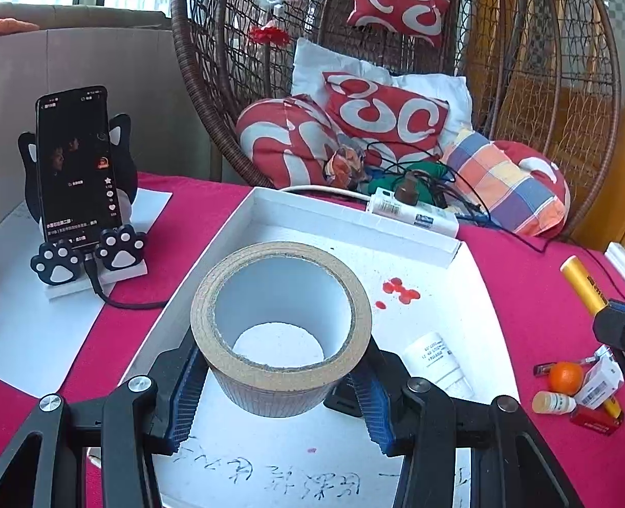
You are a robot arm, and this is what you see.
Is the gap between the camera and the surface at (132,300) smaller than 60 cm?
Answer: Yes
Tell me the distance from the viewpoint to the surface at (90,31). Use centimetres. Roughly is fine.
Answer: I'd estimate 31 cm.
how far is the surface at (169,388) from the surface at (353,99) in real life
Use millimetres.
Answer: Approximately 816 mm.
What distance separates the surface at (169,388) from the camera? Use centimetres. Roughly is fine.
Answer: I'd say 7 cm.
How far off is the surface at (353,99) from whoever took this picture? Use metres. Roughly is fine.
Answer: The surface at (353,99) sits about 0.74 m away.
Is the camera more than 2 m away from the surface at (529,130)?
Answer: No
